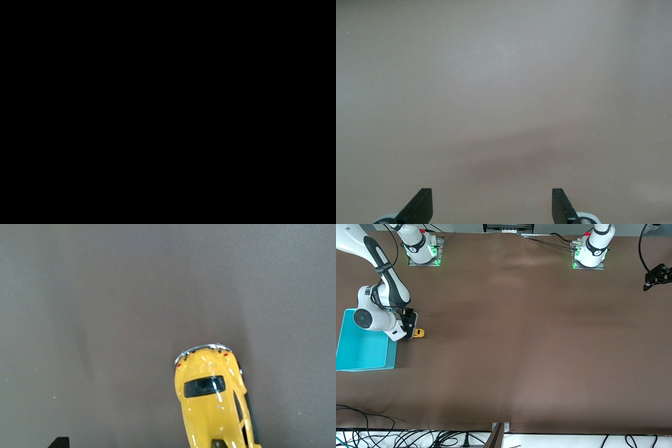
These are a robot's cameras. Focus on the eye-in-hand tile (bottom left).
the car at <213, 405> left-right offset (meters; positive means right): +0.045
